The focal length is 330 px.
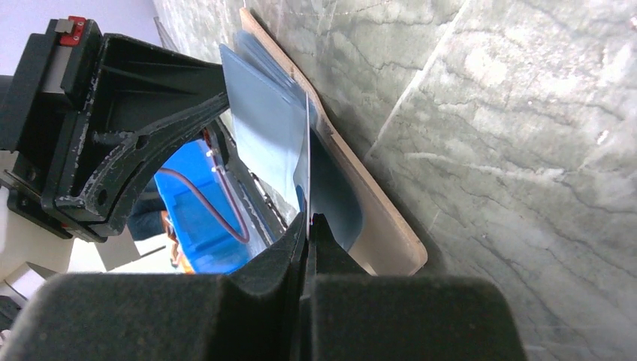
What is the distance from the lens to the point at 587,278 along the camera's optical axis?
2.63 inches

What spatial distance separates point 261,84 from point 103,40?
9.4cm

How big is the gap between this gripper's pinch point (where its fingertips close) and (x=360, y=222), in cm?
2.5

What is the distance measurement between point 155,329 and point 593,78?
0.07 metres

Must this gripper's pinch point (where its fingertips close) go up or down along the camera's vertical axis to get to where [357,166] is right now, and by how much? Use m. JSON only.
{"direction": "up", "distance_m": 0.023}

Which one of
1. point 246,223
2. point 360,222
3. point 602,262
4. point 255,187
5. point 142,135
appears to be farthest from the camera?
point 246,223

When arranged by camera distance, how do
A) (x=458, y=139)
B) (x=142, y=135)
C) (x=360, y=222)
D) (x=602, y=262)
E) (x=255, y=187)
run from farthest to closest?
(x=255, y=187) → (x=142, y=135) → (x=360, y=222) → (x=458, y=139) → (x=602, y=262)

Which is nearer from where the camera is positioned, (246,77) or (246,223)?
(246,77)

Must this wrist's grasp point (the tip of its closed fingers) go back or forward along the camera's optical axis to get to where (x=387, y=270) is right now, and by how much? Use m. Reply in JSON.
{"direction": "back", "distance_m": 0.018}

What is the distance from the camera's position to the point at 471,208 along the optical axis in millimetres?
88

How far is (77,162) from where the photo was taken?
143 millimetres

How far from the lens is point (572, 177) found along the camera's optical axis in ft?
0.20

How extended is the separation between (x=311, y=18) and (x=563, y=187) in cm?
10.2

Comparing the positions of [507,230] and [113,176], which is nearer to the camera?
[507,230]

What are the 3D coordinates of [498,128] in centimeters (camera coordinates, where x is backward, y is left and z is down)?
(-7.2, -3.9, -1.1)

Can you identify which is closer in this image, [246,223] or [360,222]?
[360,222]

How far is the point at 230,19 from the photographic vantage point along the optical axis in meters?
0.21

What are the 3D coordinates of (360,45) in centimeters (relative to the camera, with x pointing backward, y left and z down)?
(-10.4, -1.2, -4.3)

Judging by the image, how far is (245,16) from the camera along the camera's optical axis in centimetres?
17.5

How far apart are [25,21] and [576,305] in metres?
0.78

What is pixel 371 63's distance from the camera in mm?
103

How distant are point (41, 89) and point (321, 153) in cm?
12.8

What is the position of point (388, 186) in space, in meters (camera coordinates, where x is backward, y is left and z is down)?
(-0.121, -0.024, 0.003)

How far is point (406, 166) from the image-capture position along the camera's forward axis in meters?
0.11

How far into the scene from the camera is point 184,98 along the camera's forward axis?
18.8 cm

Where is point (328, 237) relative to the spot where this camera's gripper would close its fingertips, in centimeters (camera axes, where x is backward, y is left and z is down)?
(3.8, -0.7, 0.1)
